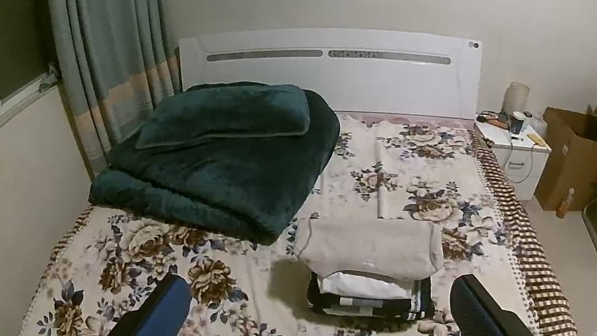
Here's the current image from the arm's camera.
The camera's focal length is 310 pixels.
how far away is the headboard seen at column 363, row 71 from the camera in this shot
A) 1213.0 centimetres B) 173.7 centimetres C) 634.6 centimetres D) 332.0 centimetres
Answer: B)
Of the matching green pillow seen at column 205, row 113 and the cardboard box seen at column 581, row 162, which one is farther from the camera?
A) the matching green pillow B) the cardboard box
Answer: B)
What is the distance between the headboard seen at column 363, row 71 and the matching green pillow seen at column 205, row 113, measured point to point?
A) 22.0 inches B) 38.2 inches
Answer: B)
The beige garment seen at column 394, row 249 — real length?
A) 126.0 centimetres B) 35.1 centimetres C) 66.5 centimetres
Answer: B)
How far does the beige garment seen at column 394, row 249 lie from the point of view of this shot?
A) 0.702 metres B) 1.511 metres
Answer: A)
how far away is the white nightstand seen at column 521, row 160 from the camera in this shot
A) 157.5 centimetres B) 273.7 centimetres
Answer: A)
